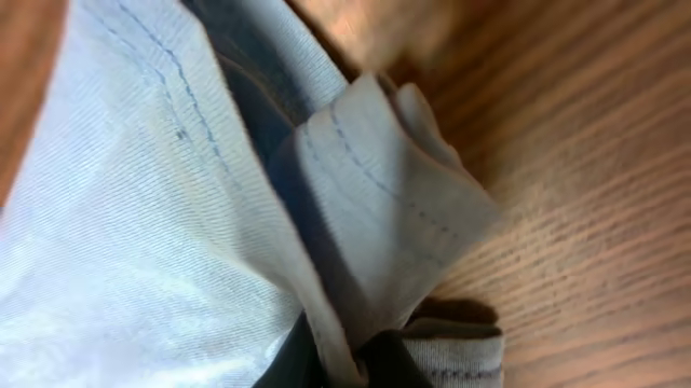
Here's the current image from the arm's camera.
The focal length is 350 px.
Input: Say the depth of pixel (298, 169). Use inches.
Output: That's 3.3 inches.
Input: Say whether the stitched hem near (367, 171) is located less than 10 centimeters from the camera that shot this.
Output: Yes.
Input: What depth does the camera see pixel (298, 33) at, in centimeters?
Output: The depth is 7.3 centimeters.
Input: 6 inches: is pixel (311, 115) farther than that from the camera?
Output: No.
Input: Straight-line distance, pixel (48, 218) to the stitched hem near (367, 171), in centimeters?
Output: 10.4 centimeters or so.
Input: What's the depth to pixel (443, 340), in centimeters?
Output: Looks like 10.0 centimeters.
